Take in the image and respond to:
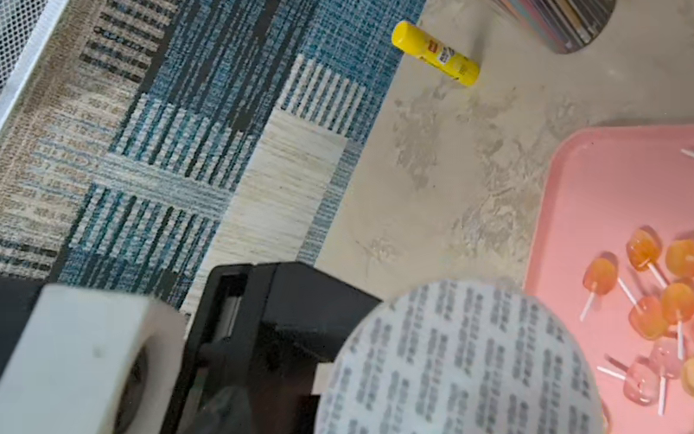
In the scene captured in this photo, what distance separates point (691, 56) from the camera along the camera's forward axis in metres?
0.367

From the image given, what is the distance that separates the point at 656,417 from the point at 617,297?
70 mm

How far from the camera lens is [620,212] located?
389 mm

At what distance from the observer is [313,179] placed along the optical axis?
81.1 cm

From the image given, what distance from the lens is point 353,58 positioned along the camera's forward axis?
0.778 meters

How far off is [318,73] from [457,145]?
0.260 meters

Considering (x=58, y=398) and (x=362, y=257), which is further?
(x=362, y=257)

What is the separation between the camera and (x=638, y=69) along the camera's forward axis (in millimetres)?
406

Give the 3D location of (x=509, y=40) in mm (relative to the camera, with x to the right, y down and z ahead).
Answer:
(162, -164, 550)

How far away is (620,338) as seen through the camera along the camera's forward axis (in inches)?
14.57

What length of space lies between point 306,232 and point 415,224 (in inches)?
10.01

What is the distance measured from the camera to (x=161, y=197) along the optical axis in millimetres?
748

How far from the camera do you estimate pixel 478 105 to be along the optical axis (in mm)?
565

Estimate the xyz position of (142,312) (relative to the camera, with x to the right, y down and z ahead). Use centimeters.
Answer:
(-3.7, 1.5, 12.9)

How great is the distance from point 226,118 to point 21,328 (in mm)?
633

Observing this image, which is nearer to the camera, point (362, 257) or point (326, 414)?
point (326, 414)

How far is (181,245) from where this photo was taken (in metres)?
0.776

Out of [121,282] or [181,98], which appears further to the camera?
[121,282]

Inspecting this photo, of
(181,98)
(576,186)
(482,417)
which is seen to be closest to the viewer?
(482,417)

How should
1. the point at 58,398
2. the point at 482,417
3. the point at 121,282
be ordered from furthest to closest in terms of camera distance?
1. the point at 121,282
2. the point at 58,398
3. the point at 482,417

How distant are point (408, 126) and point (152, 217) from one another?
1.018ft

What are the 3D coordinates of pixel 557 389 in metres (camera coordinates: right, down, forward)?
(0.037, 0.028, 0.103)

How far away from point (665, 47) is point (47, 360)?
41.3 centimetres
